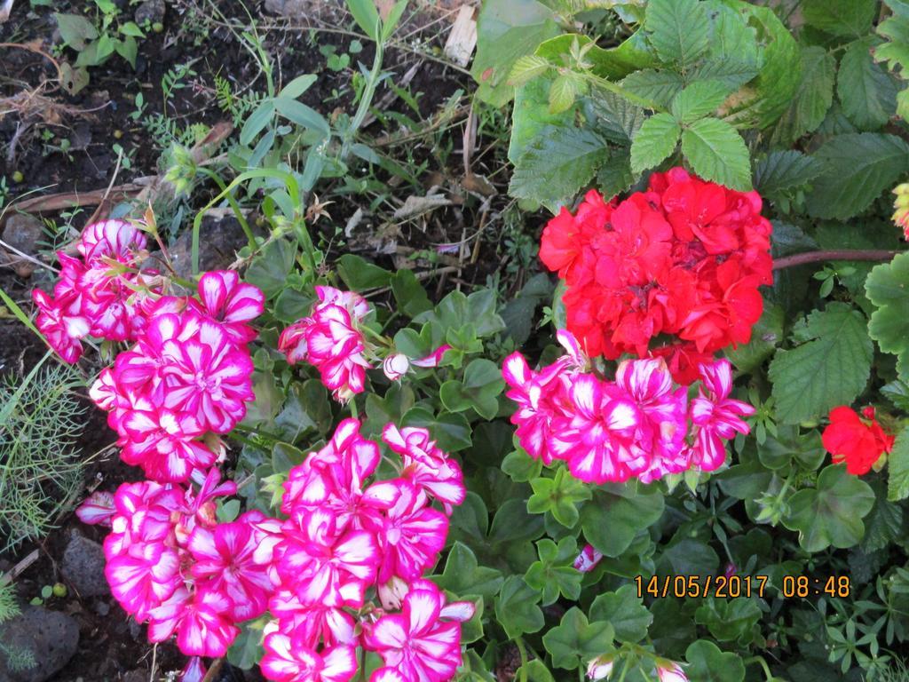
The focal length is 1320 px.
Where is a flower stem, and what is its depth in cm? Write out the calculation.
Position in the image: (833, 257)
Opposite edges: (773, 261), (900, 252)
Apparent size = √((900 - 773)² + (261 - 252)²) = 127 px
Real size ≈ 5.5 cm
Depth = focal length · real size / apparent size = 1320 · 5.5 / 127 = 57.2 cm
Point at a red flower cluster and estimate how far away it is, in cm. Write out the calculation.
Position in the image: (661, 270)
Opposite edges: (549, 268), (770, 261)
Apparent size = √((770 - 549)² + (268 - 261)²) = 221 px
Real size ≈ 8.7 cm
Depth = focal length · real size / apparent size = 1320 · 8.7 / 221 = 52.0 cm
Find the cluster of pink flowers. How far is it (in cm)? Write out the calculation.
Position in the image: (622, 416)
Opposite edges: (508, 396), (748, 429)
Apparent size = √((748 - 508)² + (429 - 396)²) = 242 px
Real size ≈ 9.5 cm
Depth = focal length · real size / apparent size = 1320 · 9.5 / 242 = 51.8 cm
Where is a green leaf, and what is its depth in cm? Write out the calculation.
Position in the image: (823, 366)
Opposite edges: (782, 420), (861, 313)
Apparent size = √((861 - 782)² + (420 - 313)²) = 133 px
Real size ≈ 5.8 cm
Depth = focal length · real size / apparent size = 1320 · 5.8 / 133 = 57.6 cm
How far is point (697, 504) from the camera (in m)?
0.649
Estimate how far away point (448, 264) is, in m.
0.752
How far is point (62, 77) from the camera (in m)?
0.812
